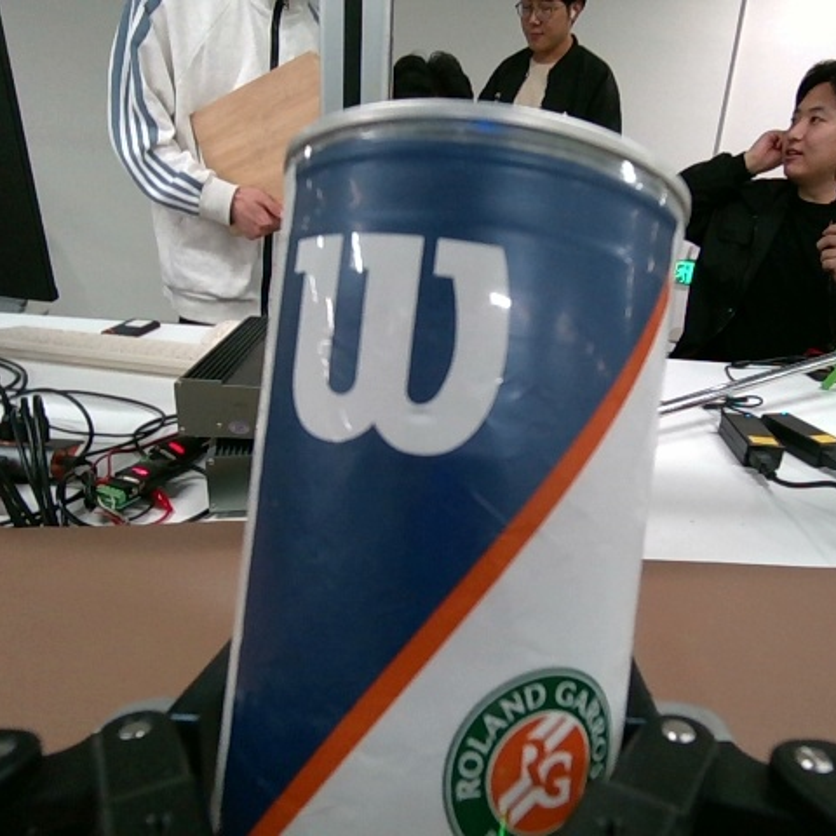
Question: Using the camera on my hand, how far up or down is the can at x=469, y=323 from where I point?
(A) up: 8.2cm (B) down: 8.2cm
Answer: A

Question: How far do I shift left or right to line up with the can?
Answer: right: 1.0cm

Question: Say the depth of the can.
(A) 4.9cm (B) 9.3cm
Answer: B

